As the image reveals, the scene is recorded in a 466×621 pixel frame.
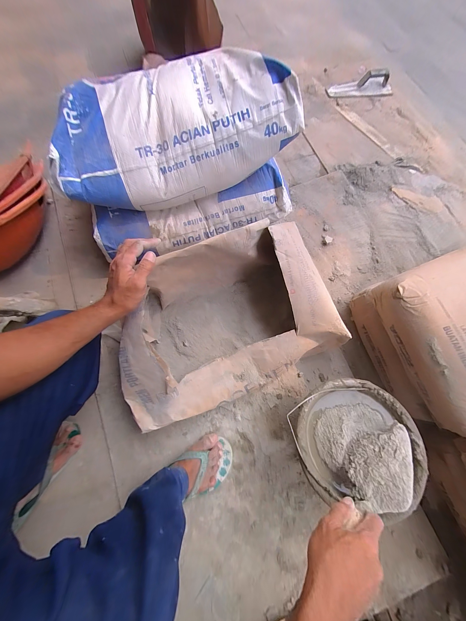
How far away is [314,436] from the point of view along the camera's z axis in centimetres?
47.5

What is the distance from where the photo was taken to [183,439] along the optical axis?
1.948ft

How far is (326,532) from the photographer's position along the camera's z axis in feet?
1.033

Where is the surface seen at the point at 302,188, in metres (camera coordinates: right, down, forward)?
(0.257, -0.450, 0.817)

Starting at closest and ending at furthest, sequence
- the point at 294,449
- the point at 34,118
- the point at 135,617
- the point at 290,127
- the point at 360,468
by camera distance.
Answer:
the point at 135,617 < the point at 360,468 < the point at 290,127 < the point at 294,449 < the point at 34,118

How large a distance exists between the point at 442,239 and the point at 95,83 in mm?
1092

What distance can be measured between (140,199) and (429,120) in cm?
120.6

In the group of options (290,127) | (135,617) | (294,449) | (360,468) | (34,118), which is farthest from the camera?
(34,118)

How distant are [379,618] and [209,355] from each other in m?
0.695

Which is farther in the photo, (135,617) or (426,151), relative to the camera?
(426,151)

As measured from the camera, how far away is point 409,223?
0.784m

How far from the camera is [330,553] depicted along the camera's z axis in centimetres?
29.2

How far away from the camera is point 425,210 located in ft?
2.620

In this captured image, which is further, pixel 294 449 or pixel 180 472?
pixel 294 449

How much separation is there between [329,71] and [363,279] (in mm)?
933

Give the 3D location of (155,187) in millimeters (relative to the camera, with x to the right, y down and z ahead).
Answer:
(-188, -298, 536)

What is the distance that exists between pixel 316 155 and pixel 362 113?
0.277 m

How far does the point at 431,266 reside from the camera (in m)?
0.476

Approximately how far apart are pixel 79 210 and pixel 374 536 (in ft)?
3.465

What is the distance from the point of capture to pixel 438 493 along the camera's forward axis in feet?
1.796

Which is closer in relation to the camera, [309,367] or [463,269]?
[463,269]

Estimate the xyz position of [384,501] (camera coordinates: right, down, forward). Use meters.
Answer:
(0.261, 0.329, 0.381)

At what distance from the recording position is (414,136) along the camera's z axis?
2.887 feet
